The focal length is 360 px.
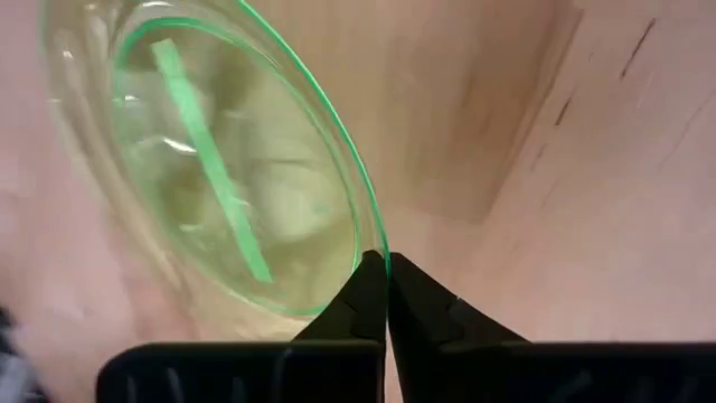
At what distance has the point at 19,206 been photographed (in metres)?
0.211

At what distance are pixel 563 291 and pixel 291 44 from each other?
0.436ft

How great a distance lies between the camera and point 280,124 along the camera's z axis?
132 mm

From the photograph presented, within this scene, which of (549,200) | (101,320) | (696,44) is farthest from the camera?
(101,320)

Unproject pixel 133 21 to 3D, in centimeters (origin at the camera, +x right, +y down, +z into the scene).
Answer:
(-8.0, -6.6, 13.0)

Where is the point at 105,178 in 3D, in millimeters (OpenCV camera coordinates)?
(-123, -13, 177)

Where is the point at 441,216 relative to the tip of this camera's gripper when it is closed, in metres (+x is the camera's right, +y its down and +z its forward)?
(0.021, -0.014, 0.026)

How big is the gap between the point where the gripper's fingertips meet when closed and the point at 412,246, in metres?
0.039

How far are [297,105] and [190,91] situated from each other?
4.4cm

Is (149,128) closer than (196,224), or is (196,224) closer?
(149,128)

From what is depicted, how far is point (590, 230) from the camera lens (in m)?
0.122

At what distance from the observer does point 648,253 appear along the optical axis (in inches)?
4.73

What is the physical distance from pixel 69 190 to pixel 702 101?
0.262 meters

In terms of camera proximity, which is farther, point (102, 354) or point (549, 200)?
point (102, 354)

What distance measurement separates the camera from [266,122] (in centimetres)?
13.3

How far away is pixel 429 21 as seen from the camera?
0.104 metres

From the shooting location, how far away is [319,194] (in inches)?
5.55

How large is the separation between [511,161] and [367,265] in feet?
0.200

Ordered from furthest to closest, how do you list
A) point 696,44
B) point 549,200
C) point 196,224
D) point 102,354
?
point 102,354 > point 196,224 > point 549,200 > point 696,44

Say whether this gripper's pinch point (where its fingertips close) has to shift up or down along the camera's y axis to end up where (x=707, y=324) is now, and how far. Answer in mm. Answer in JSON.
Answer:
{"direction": "down", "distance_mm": 24}

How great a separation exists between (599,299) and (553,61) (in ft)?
0.297

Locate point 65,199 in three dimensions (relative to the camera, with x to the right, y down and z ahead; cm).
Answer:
(-15.8, -0.2, 19.5)

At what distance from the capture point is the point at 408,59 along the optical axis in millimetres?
110

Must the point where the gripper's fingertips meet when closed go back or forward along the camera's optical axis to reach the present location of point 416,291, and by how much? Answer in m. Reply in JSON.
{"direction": "back", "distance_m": 0.031}

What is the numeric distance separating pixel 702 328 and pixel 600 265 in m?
0.044

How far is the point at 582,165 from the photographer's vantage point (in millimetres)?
112

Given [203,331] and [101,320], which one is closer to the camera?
[203,331]
